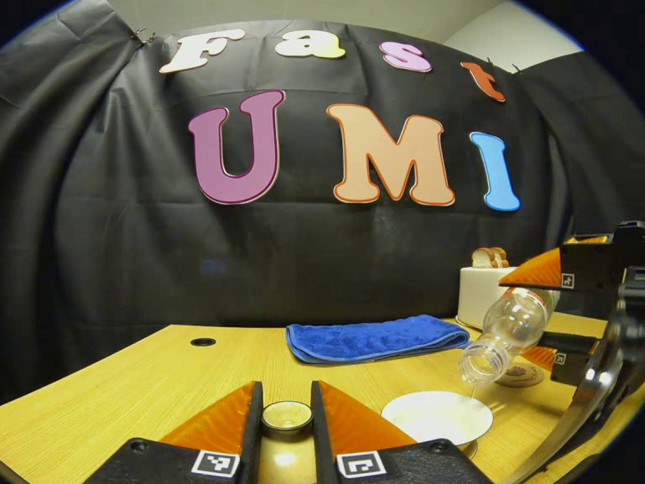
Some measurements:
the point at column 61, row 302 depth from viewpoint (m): 0.424
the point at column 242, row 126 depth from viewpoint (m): 0.629
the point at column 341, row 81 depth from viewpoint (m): 0.671
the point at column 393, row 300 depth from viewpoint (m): 0.637
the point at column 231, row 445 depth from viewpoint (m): 0.062
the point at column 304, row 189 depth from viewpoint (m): 0.634
